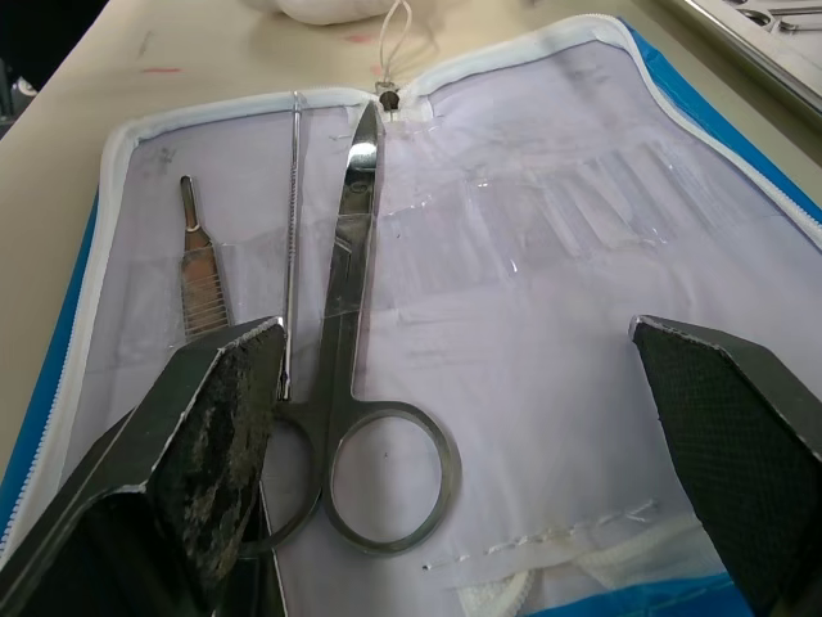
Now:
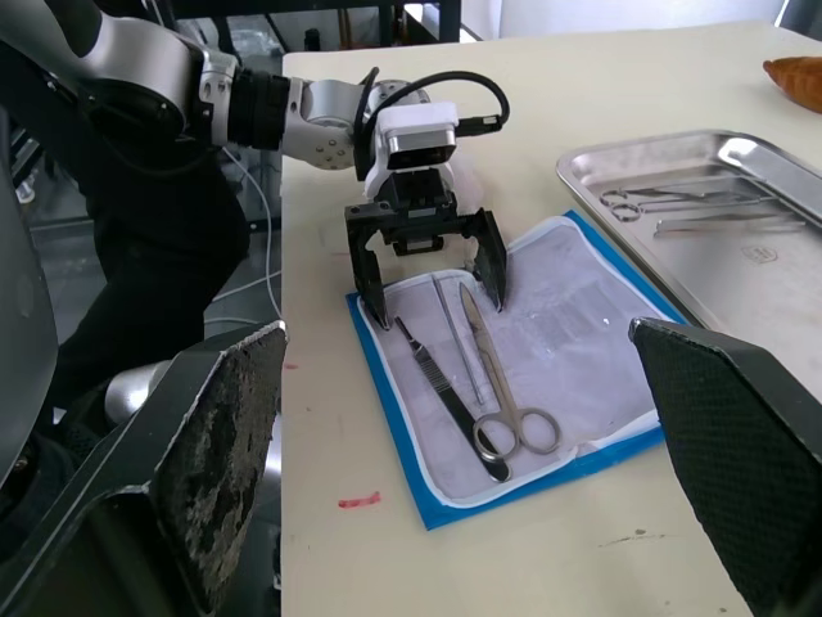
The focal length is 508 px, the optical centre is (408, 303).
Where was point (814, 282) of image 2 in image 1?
out of view
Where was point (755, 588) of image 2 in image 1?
on the gripper
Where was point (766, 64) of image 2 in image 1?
out of view
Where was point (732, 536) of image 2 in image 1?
on the gripper
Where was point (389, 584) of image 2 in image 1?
out of view
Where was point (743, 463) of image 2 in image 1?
on the gripper
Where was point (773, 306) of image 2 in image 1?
out of view
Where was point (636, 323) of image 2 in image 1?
on the gripper
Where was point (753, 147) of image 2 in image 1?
out of view
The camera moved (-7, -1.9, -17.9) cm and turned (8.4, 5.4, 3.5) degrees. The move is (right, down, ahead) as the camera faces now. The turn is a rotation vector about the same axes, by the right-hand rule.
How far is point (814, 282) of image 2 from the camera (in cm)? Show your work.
Match in image 1: out of view, so can't triangulate
Depth: about 34.5 cm
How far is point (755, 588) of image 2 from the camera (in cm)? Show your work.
Match in image 1: it moves with the camera, so can't triangulate
Depth: about 6.7 cm
